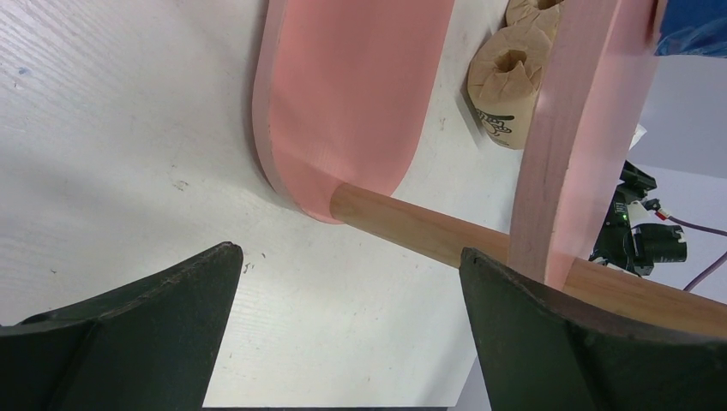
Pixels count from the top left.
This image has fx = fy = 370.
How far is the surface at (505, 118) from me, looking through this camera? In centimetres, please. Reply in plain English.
Seen from the camera, the surface at (505, 118) lies at a depth of 44.0 cm.
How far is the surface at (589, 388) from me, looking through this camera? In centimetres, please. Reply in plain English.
Seen from the camera, the surface at (589, 388) lies at a depth of 6.4 cm.
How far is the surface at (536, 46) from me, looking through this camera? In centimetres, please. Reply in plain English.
Seen from the camera, the surface at (536, 46) lies at a depth of 41.3 cm.
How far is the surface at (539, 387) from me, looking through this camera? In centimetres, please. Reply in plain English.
Seen from the camera, the surface at (539, 387) lies at a depth of 8.2 cm.
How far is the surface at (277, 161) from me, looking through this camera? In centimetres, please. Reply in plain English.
Seen from the camera, the surface at (277, 161) lies at a depth of 23.7 cm.
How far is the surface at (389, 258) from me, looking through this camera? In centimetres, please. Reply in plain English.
Seen from the camera, the surface at (389, 258) lies at a depth of 43.2 cm.
